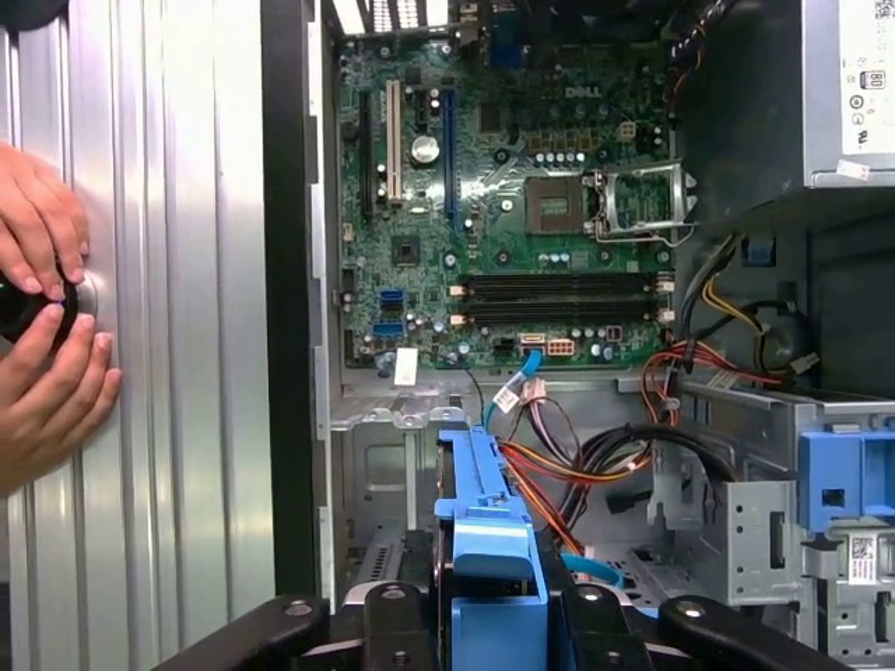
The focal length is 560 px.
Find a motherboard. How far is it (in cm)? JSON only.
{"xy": [477, 259], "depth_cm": 40.7}
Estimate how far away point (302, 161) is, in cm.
25.3
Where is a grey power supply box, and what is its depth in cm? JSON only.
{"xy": [788, 104], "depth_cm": 27.7}
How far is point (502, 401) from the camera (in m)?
0.362
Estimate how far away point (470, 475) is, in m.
0.180
